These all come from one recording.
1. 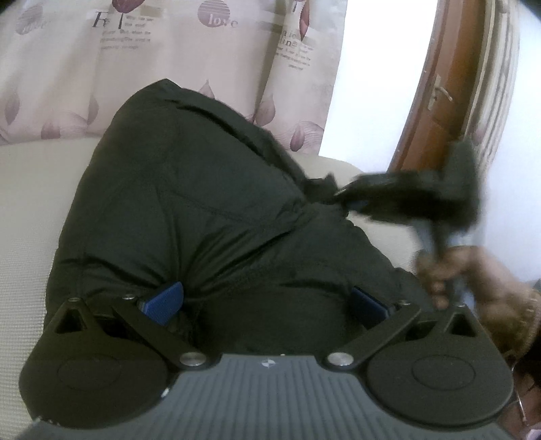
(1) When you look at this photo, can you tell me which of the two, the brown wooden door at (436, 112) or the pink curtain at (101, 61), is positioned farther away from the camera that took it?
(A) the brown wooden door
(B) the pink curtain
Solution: A
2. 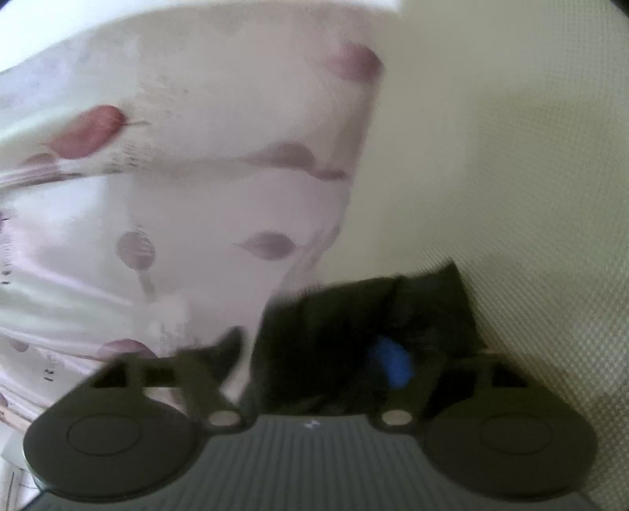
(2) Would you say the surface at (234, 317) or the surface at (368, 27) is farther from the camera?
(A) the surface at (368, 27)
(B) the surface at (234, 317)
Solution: B
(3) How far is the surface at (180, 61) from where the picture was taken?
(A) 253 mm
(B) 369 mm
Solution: A
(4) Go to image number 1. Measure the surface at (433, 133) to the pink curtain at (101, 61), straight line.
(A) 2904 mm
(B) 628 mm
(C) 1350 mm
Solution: C
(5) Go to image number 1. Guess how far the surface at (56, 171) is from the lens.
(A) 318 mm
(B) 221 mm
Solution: A
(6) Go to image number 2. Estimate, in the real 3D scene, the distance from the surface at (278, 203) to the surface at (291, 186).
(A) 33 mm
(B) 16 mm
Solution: A
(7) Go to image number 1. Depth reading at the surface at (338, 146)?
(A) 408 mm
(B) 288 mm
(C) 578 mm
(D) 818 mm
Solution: D
